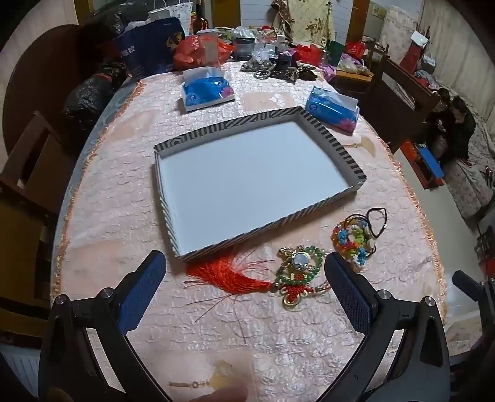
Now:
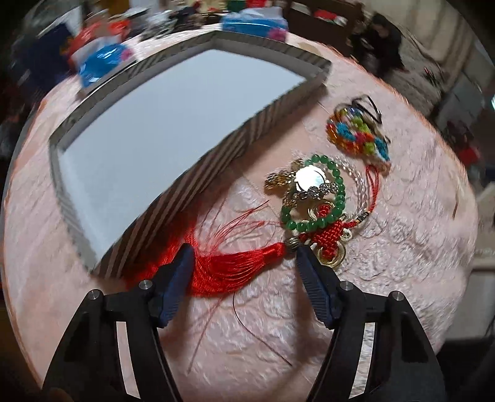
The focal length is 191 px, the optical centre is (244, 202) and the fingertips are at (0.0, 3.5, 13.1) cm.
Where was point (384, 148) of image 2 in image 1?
[364, 256]
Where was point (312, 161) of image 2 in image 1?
[309, 249]
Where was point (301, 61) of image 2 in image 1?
[348, 167]
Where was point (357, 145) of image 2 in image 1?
[346, 248]
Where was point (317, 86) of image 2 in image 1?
[349, 193]
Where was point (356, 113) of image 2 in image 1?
[361, 225]
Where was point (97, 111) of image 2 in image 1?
[196, 142]
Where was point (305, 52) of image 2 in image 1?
[353, 161]
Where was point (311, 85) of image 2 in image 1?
[344, 193]
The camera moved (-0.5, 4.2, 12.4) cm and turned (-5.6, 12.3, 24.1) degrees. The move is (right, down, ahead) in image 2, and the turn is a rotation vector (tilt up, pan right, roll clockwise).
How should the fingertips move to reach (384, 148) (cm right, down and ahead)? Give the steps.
In image 1: (364, 256)
Lens distortion: significant, but it mostly cancels in the depth
With the camera's turn undone = (364, 256) rotated by (5.6, -12.3, -24.1) degrees = (319, 193)
Parallax in x = 319 − 384 = -65 px
Pixels from centre = 319 − 244 = 75 px
Depth = (focal length × move right − pixels from centre × move ahead) / parallax = (191 × (-0.5) − 75 × 12.4) / (-65) = (-95.5 − 930) / (-65) = -1025.5 / (-65) = 15.8 cm
Right of the camera ≈ 14.9 cm
Down from the camera ≈ -5.7 cm
Offset = (right, down, depth) − fingertips = (14.9, -5.7, 15.8) − (0.0, 3.5, 13.1) = (14.9, -9.2, 2.7) cm
Would the fingertips close on that exact spot? no
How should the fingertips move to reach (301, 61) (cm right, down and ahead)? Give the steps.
In image 1: (348, 167)
Lens distortion: too large to triangulate
Depth ≈ 20.3 cm
Right of the camera ≈ 7.8 cm
Down from the camera ≈ -19.6 cm
Offset = (right, down, depth) − fingertips = (7.8, -19.6, 20.3) − (0.0, 3.5, 13.1) = (7.8, -23.1, 7.2) cm
Would the fingertips close on that exact spot? no
